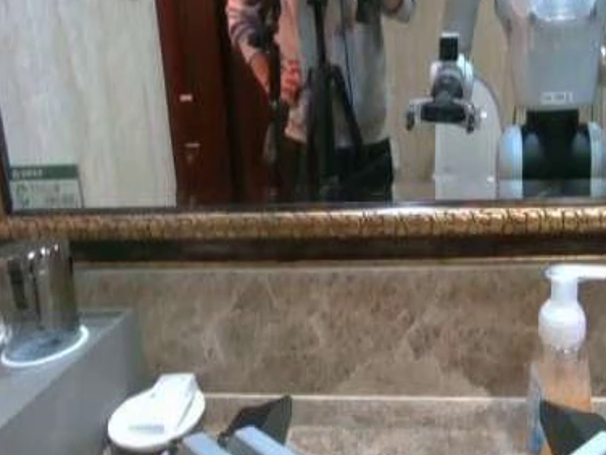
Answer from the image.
lens-to-soap bottle at 563,360 distance: 0.38 m
the spot at pixel 8,78 range from camera: 0.75 m
sensor-to-spot at pixel 485,342 distance: 0.49 m
depth reading for the white dish at 155,412: 0.52 m
farther item, the spot at pixel 284,65 vs the spot at pixel 358,320: the spot at pixel 284,65
measured depth of the spot at pixel 365,392: 0.53 m
camera depth of the spot at pixel 74,365: 0.50 m
true distance the soap bottle at 563,360 to the white dish at 155,412: 0.37 m
